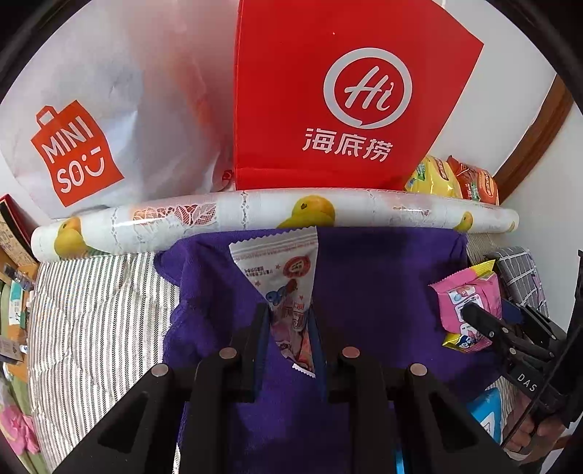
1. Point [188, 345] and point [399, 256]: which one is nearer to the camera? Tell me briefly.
Point [188, 345] sits closer.
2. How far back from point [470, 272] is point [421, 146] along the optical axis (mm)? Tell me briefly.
About 41 millimeters.
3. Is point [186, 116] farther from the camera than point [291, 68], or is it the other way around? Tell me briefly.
It's point [186, 116].
